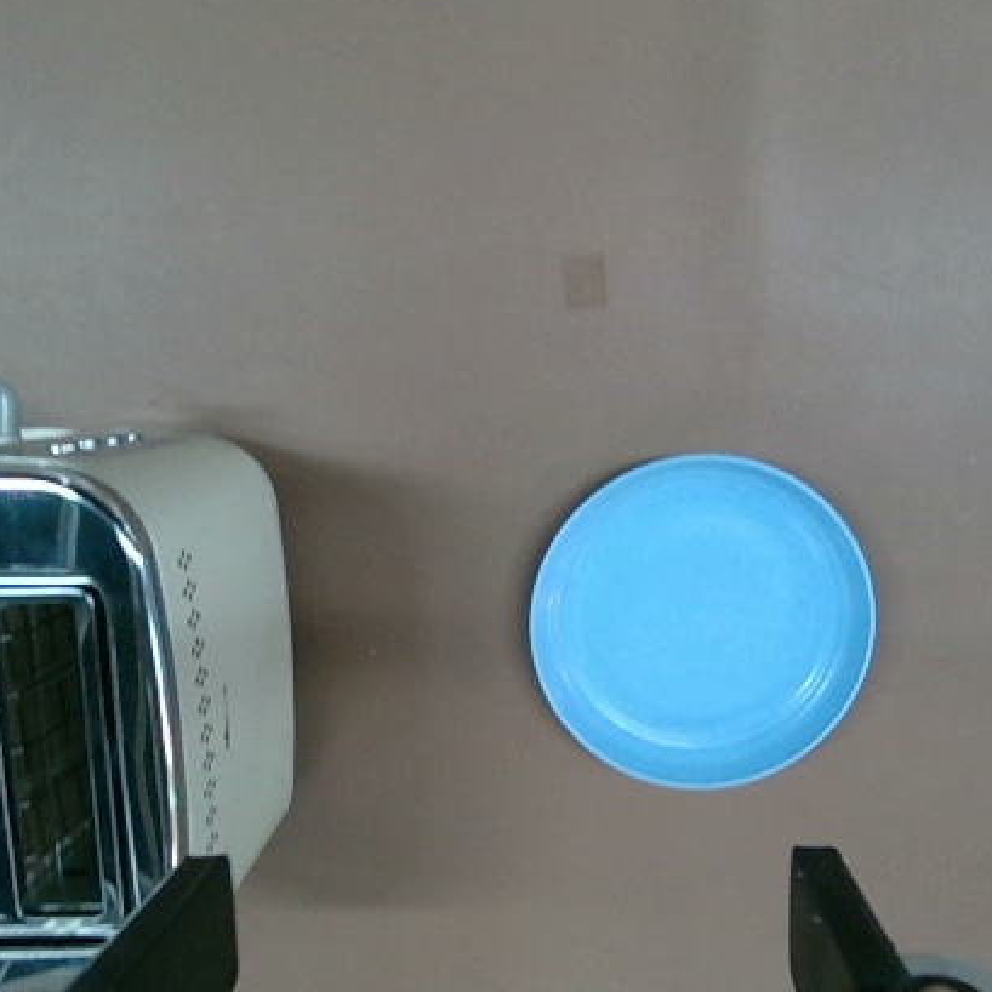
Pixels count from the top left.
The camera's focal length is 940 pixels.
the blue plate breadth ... 199 mm.
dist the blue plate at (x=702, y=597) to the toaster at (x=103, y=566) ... 320 mm.
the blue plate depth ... 553 mm.
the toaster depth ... 368 mm.
